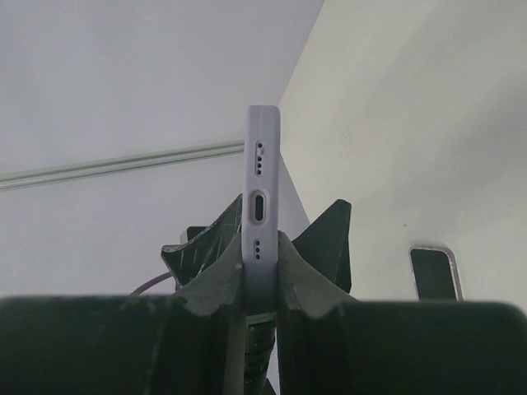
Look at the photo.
### Can you estimate how wide the phone at column 262, row 139 actually is?
12 mm

### Checking: how far is the phone at column 262, row 139 from my camera right now?
Options: 111 mm | 39 mm | 78 mm | 55 mm
111 mm

### How long is the phone at column 262, row 139?
Options: 71 mm | 110 mm | 46 mm
71 mm

